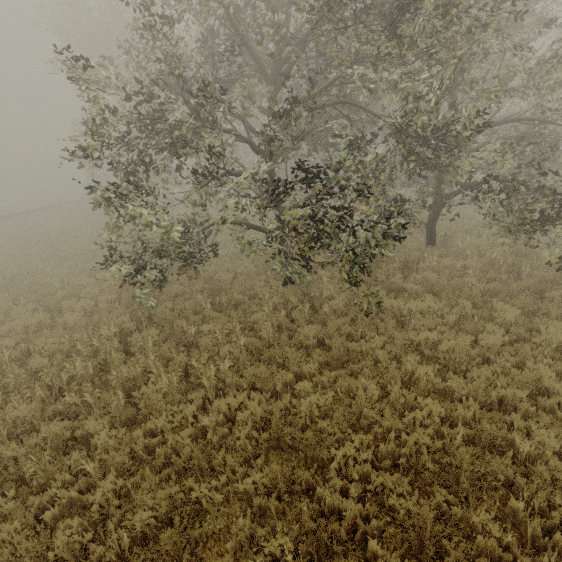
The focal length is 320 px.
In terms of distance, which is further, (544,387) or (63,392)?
(63,392)

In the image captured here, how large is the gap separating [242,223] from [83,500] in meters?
7.59

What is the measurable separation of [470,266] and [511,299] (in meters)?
2.35

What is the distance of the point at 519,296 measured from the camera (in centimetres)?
879

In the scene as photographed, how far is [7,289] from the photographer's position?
1401 centimetres

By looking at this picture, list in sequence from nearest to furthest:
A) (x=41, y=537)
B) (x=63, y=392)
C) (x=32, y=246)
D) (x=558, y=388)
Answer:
(x=41, y=537) → (x=558, y=388) → (x=63, y=392) → (x=32, y=246)

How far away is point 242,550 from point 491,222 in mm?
10323

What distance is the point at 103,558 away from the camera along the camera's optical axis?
4236mm

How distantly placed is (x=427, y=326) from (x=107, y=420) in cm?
742

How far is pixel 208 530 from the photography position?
4.64m

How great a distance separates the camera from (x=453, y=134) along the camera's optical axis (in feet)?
22.5

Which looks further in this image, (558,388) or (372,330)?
(372,330)

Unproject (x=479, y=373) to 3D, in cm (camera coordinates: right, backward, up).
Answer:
(391, -615, -181)

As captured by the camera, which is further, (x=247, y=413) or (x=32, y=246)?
(x=32, y=246)

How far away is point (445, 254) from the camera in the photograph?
12.0m

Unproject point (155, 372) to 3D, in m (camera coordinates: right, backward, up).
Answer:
(-2.74, -7.29, -2.01)

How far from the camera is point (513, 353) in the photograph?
671 cm

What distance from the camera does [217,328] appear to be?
8.78 metres

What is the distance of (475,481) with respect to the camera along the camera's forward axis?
173 inches

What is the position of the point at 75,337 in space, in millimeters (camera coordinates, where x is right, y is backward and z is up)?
(-5209, -8497, -1425)

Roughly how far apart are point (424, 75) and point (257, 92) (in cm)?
508

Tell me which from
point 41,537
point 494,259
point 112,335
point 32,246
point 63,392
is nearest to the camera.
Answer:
point 41,537
